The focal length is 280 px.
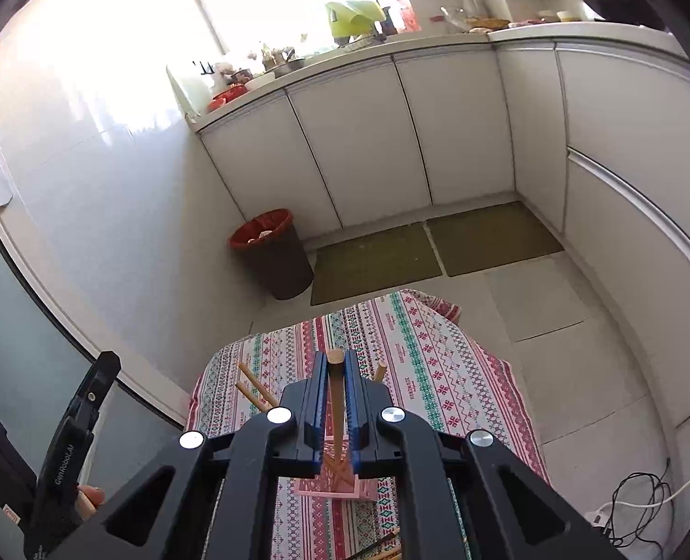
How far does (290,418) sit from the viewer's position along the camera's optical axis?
2.89 inches

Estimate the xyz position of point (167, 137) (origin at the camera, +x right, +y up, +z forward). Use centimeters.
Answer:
(-60.1, 49.8, 74.3)

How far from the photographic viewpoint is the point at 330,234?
1.257 metres

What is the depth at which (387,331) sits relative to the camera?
1.656 ft

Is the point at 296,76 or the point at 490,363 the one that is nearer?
the point at 490,363

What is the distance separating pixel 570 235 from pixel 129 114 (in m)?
1.429

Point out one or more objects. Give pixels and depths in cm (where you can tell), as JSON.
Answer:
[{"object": "wooden chopstick", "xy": [336, 401]}, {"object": "basket", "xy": [341, 485], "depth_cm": 28.8}]

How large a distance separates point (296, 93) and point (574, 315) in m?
1.163

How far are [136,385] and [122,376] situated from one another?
3.6 cm

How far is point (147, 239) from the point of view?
0.627 meters

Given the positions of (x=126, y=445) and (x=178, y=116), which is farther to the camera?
(x=178, y=116)

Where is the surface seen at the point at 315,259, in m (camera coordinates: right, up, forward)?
(-0.134, 0.092, 1.277)

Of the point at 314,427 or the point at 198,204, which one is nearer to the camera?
the point at 314,427

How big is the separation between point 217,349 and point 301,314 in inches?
13.16

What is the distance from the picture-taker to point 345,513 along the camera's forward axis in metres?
0.286

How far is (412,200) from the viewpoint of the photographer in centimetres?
112.7

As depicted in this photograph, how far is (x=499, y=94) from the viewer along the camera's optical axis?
0.782 m

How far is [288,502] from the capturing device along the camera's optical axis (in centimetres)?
31.6
